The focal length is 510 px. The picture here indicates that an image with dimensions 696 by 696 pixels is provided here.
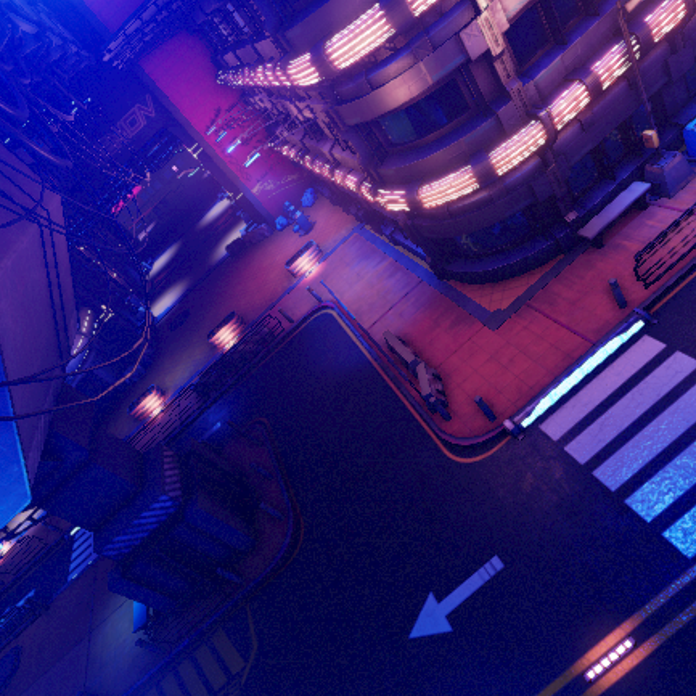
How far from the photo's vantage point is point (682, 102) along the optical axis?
16959 mm

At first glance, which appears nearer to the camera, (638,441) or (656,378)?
(638,441)

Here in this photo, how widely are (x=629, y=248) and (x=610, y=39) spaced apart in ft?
19.4

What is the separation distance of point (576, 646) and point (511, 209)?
12.3m

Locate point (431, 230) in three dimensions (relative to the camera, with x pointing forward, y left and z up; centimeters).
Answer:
(1832, -301, 409)

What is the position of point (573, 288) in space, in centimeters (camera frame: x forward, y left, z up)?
(1607, -717, 185)

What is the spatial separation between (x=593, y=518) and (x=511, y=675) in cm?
384

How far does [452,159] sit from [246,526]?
538 inches

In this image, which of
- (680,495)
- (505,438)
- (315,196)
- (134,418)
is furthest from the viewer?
(315,196)

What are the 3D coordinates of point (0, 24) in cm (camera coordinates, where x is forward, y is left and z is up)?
(1139, 708, 658)

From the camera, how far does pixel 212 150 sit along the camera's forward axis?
34.7 metres

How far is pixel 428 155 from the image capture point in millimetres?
15751

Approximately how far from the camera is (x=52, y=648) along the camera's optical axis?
2107cm

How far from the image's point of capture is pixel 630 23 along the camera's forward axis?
14499 mm

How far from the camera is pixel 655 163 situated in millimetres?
15893

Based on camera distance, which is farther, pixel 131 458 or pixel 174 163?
pixel 174 163

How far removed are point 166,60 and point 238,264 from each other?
12862mm

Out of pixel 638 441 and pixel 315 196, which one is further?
pixel 315 196

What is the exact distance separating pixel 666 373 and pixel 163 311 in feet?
124

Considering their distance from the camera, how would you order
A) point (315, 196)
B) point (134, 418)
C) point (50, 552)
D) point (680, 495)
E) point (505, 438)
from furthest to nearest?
point (315, 196) > point (134, 418) > point (50, 552) > point (505, 438) > point (680, 495)

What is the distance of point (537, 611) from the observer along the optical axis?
1071 centimetres

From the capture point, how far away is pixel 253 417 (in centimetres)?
2350

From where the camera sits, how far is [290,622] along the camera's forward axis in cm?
1467
